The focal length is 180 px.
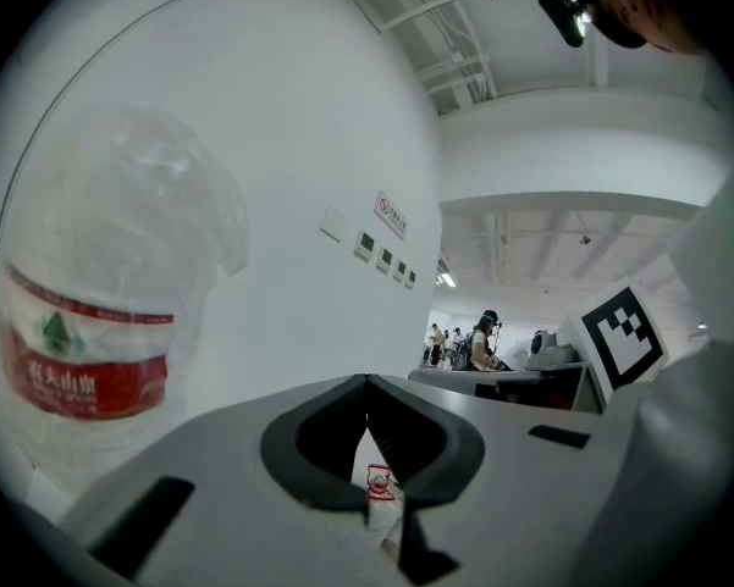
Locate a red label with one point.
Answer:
(84, 370)

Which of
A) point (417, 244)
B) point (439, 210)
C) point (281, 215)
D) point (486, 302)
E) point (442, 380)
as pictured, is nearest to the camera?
point (442, 380)

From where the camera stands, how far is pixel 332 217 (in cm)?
52.1

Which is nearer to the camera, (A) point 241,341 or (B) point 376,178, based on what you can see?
(A) point 241,341

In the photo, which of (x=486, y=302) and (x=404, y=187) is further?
(x=486, y=302)

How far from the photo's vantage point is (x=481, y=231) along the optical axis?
3.19 m

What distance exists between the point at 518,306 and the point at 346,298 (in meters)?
6.02

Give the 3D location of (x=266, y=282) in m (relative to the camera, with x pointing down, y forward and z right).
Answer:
(-0.024, 0.394, -0.232)

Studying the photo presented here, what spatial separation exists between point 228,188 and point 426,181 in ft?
4.05

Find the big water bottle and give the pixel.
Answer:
[106, 281]

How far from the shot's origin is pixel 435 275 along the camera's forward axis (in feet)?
4.14

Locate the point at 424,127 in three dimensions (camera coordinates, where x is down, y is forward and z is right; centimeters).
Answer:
(-121.0, 102.9, 42.7)

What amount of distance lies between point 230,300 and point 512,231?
160.57 inches

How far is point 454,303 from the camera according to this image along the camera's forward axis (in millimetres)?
5545

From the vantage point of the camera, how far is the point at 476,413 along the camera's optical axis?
64 millimetres

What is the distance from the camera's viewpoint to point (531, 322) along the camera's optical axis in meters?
4.32

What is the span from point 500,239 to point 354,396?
4.25 m

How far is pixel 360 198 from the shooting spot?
0.60 meters

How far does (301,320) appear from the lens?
477mm
